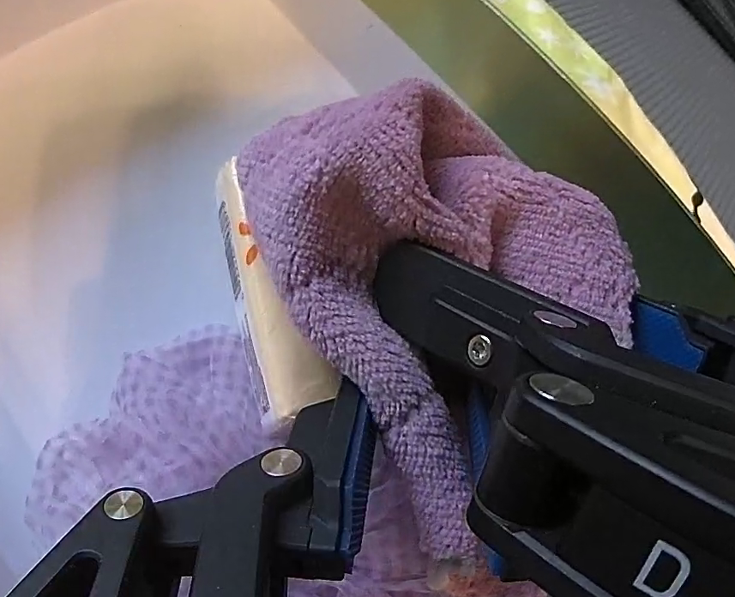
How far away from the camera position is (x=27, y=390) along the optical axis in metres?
0.127

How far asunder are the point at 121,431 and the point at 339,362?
0.182 feet

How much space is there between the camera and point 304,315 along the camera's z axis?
4.00 inches

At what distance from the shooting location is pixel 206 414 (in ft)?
0.379

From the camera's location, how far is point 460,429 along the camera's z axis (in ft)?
0.312

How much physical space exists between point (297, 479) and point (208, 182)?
0.369ft

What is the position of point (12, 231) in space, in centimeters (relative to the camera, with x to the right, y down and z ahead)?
(-11.2, -1.7, 13.8)

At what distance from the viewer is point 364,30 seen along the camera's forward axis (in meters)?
0.169

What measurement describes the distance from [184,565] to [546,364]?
65 millimetres

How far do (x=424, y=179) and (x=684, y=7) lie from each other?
1.538 ft

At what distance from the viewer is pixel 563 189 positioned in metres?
0.115

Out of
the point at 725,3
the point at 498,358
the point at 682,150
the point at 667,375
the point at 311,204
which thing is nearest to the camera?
the point at 667,375

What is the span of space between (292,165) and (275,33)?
0.115m

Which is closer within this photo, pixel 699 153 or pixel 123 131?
pixel 123 131

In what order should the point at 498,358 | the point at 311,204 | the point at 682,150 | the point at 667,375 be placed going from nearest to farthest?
the point at 667,375 → the point at 498,358 → the point at 311,204 → the point at 682,150

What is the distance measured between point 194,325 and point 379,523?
0.077m

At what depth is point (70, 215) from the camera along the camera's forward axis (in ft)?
0.478

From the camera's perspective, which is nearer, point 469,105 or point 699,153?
point 469,105

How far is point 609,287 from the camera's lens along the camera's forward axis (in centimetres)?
10.7

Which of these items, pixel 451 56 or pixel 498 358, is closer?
pixel 498 358

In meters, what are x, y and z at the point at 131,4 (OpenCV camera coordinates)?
(-0.099, -0.113, 0.174)

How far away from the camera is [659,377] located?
0.198 ft

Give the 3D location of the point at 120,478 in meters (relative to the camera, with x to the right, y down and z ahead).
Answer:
(-0.055, 0.041, 0.104)
